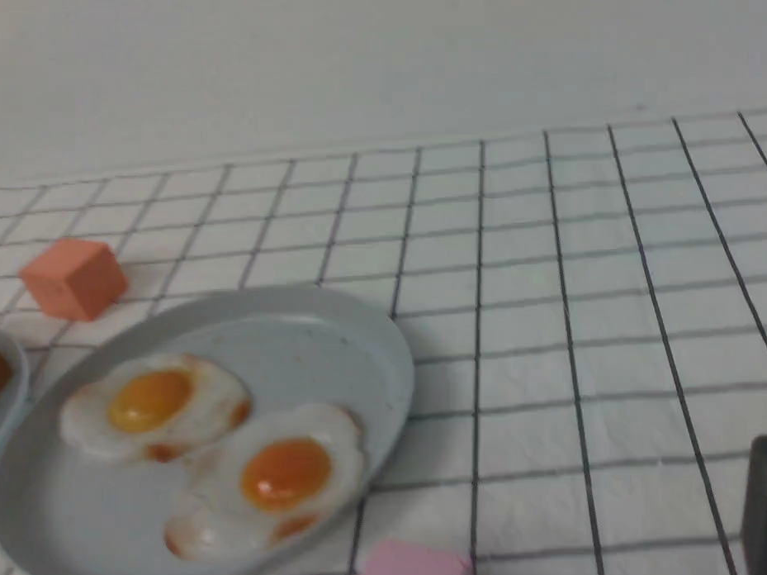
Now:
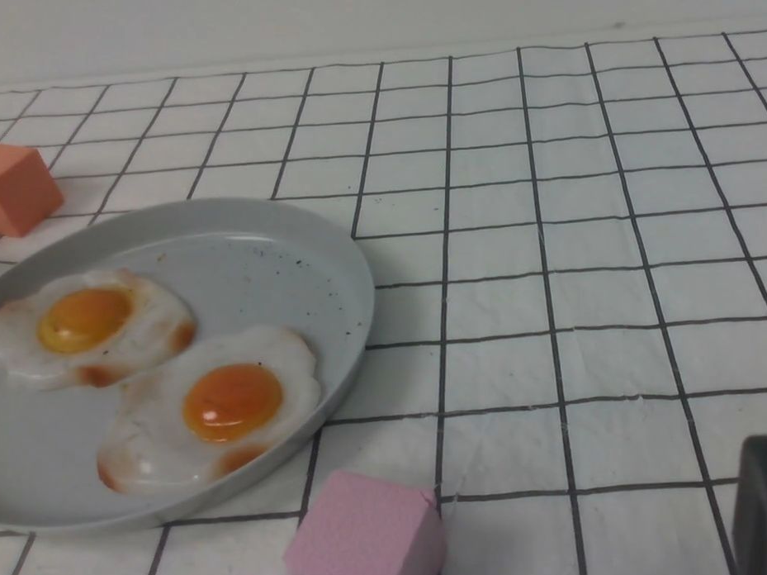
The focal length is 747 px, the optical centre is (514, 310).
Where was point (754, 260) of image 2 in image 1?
[766, 330]
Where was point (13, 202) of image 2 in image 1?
[85, 292]
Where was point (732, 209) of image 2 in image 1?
[745, 282]
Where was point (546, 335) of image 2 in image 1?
[571, 403]
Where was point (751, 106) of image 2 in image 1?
[764, 183]
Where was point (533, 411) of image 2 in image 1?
[560, 476]
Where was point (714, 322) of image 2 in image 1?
[729, 391]
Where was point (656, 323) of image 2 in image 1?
[674, 390]
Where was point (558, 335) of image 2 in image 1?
[582, 403]
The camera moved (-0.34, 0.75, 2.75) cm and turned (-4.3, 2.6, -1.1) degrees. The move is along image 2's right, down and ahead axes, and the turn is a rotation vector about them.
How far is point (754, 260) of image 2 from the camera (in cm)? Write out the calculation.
Same point in image 1: (766, 330)
Lens distortion: small
With the camera's turn undone = (766, 330) rotated by (4.3, -2.6, 1.1) degrees = (729, 278)
Parallax in x = 729 − 754 = -25 px
Pixels from centre = 729 − 514 = 215 px
Depth = (focal length × move right − pixels from centre × move ahead) ÷ parallax = (747 × (-0.34) − 215 × 2.75) ÷ (-25) = (-253.98 − 591.25) ÷ (-25) = -845.23 ÷ (-25) = 33.8 cm
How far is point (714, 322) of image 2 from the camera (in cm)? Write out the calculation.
Same point in image 1: (729, 391)
Lens distortion: small
With the camera's turn undone = (729, 391) rotated by (4.3, -2.6, 1.1) degrees = (691, 338)
Parallax in x = 691 − 714 = -23 px
Pixels from centre = 691 − 514 = 177 px
Depth = (focal length × move right − pixels from centre × move ahead) ÷ parallax = (747 × (-0.34) − 177 × 2.75) ÷ (-23) = (-253.98 − 486.75) ÷ (-23) = -740.73 ÷ (-23) = 32.2 cm
